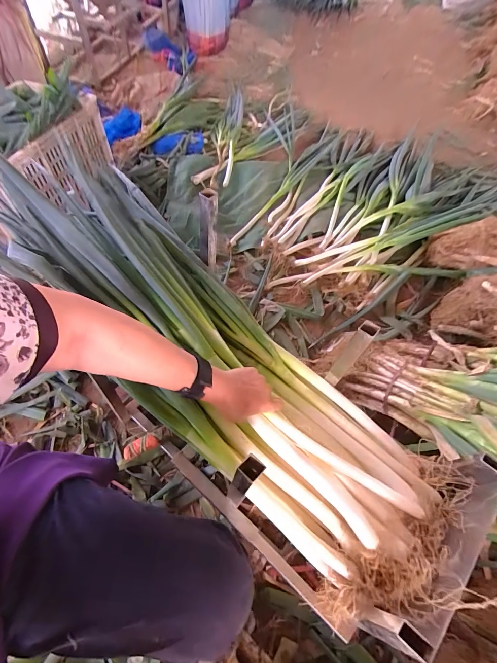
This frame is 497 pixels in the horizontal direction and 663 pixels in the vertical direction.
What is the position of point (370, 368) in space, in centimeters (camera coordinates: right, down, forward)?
(31.2, 10.7, 83.7)

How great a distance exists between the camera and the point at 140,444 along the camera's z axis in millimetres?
692

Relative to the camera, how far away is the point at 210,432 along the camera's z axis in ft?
1.646

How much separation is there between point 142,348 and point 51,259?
1.087 feet

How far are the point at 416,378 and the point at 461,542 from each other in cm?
39.8

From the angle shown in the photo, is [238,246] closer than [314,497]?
No

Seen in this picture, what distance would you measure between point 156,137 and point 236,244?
783mm

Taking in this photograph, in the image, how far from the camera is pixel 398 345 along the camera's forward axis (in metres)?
0.930

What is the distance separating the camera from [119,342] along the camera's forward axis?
1.100ft

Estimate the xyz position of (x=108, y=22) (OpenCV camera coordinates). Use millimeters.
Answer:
(-833, -1753, 1955)

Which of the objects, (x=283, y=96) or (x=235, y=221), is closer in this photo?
(x=235, y=221)

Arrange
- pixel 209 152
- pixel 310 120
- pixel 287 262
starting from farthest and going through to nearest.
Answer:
pixel 310 120 → pixel 209 152 → pixel 287 262

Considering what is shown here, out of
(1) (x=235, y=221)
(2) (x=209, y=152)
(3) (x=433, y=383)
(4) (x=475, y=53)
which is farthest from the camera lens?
(4) (x=475, y=53)

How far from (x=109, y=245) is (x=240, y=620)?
1.784 feet

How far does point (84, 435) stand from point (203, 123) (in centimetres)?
150.7

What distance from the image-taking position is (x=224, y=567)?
266 millimetres

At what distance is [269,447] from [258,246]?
83.6 cm

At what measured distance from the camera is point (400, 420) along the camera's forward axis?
2.501 ft

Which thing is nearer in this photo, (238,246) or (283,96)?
(238,246)

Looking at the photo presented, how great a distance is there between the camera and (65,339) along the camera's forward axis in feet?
0.967

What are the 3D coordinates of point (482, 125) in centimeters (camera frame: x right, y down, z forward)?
(110.5, -96.1, 176.0)

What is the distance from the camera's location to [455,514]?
473mm

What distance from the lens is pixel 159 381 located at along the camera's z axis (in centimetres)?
38.8
